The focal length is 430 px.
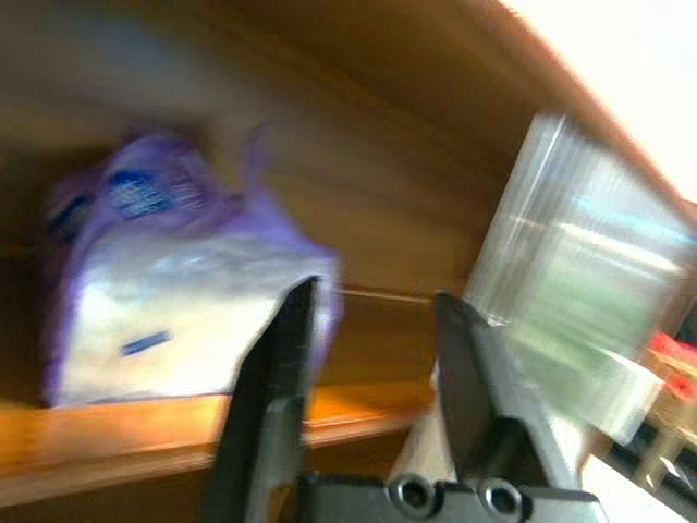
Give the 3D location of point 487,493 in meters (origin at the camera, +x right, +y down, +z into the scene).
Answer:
(0.021, 0.035, 0.064)

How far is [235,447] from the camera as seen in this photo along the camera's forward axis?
0.068 metres

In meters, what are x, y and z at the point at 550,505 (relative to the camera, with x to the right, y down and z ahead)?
(0.030, 0.036, 0.063)

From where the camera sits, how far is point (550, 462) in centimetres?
7.4

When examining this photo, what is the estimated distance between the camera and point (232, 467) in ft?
0.218

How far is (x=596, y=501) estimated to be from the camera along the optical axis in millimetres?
66

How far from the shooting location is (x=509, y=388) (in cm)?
8.0

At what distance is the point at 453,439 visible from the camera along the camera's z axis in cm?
8.9

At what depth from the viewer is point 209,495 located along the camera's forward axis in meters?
0.066

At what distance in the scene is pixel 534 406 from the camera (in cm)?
8.0

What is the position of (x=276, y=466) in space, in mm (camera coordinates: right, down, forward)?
(-11, 32, 67)

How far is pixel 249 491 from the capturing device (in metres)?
0.064

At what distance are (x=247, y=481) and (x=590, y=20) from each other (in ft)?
0.633
